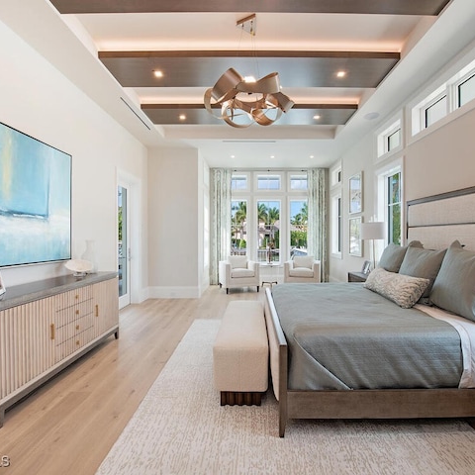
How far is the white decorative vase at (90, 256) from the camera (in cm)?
348.0
